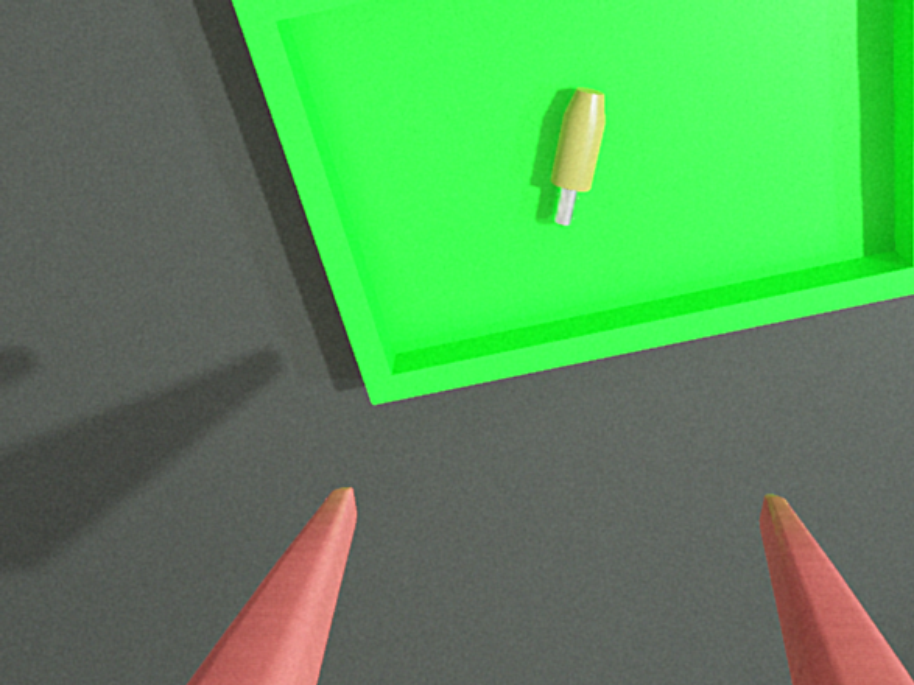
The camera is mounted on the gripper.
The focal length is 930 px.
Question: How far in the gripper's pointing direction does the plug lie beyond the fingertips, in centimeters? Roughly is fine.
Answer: 12

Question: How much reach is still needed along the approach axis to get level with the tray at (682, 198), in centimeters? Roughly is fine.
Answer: 13

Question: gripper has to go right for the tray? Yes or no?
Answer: yes

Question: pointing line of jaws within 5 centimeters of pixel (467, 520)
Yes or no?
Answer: no

